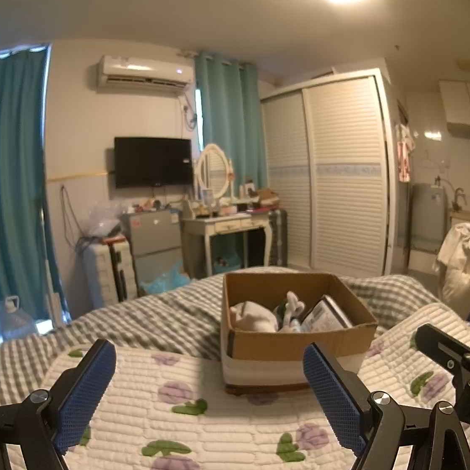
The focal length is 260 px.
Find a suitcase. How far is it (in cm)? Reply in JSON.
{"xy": [278, 215], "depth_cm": 244.3}
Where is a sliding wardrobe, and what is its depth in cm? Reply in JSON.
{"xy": [329, 128], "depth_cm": 195.1}
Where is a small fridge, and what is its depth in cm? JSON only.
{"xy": [154, 232], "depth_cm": 181.9}
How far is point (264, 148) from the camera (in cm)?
266.0
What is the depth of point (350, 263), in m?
2.193
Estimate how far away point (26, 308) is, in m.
1.674
